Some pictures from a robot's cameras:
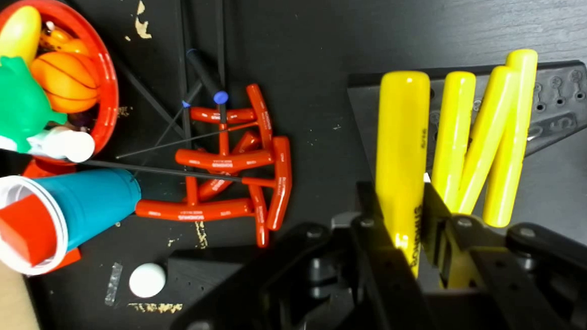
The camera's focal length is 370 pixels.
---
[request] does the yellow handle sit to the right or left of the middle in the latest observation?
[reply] right
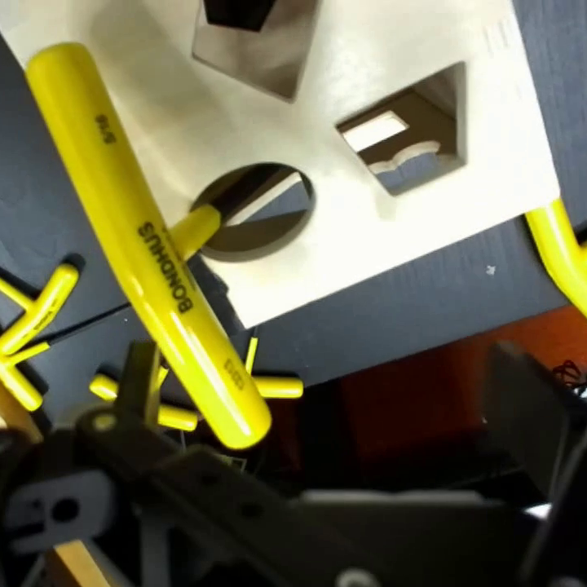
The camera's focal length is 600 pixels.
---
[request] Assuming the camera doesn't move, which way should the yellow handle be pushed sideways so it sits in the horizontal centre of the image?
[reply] right
